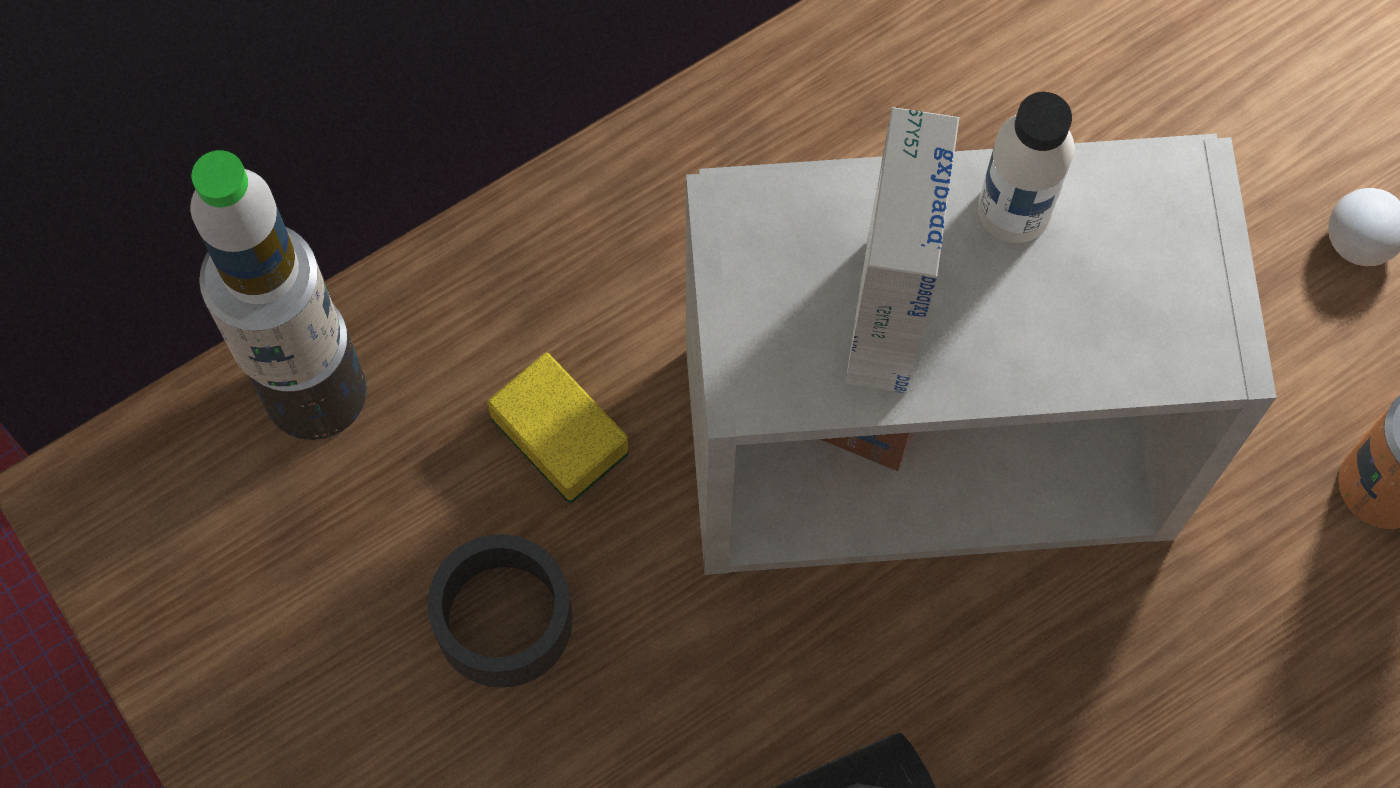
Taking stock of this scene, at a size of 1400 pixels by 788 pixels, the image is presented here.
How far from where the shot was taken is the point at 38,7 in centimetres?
170.8

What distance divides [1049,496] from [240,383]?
0.583m

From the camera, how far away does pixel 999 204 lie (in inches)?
52.19

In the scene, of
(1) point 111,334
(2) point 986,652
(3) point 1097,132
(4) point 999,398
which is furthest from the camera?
(1) point 111,334

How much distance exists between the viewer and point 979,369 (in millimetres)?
1335

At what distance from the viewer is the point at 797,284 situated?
1.353 metres

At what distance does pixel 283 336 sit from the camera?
1.444 metres

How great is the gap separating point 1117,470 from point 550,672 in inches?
16.60

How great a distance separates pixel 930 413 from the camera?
4.350 ft

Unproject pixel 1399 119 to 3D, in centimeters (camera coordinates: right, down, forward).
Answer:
(52.7, -20.7, 172.1)

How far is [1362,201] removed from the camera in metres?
1.639

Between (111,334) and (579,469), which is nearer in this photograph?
(579,469)

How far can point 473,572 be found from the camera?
1.587 meters

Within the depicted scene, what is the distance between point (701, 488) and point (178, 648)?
0.382m

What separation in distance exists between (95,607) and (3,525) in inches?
37.71

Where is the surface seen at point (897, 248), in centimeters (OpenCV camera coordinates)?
(10.1, -7.5, 117.0)

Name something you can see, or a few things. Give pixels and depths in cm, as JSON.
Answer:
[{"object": "bottle", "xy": [1027, 169], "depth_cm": 127.7}, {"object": "box", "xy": [902, 248], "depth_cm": 117.0}]

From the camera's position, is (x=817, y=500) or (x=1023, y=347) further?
(x=817, y=500)
